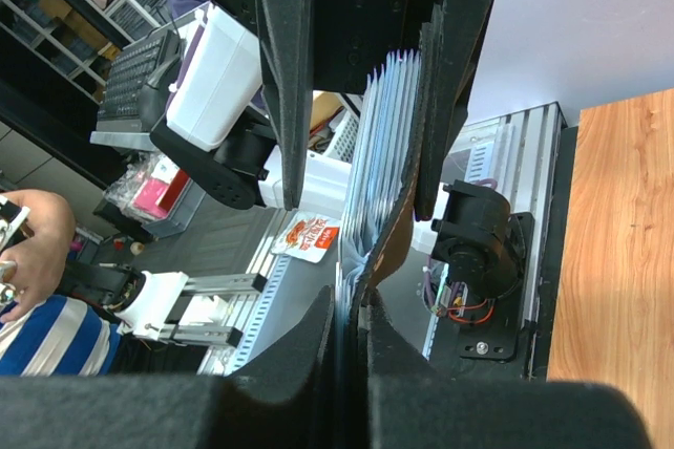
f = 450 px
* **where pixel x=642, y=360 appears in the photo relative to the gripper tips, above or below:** below
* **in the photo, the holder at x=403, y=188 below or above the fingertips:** above
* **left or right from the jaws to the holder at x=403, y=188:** right
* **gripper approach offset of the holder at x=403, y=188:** 16 mm
